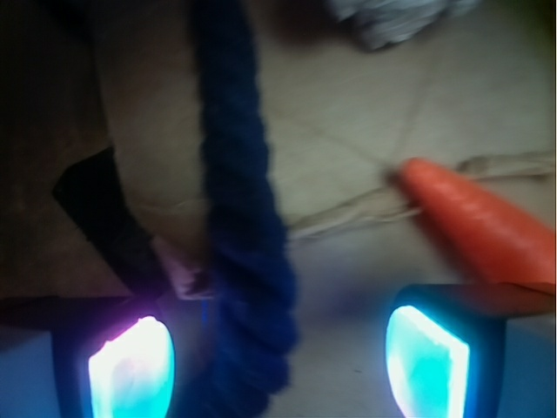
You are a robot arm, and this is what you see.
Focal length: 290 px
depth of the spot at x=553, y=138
8.6 cm
